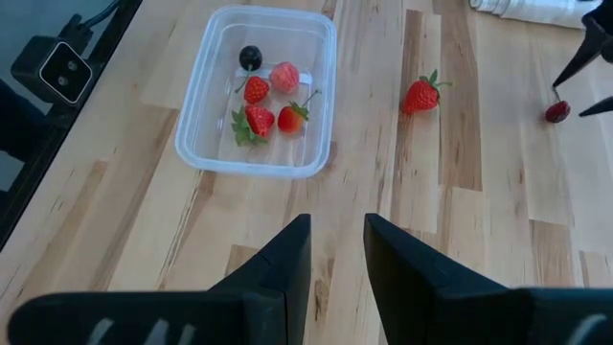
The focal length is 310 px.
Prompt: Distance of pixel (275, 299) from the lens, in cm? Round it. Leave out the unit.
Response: 5

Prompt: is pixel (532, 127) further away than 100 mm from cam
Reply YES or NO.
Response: YES

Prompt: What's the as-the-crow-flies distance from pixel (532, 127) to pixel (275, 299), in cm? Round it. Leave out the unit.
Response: 37

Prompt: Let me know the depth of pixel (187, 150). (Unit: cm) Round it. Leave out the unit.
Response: 27

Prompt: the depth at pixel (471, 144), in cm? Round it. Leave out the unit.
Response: 31

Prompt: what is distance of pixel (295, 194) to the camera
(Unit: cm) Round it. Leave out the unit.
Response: 29

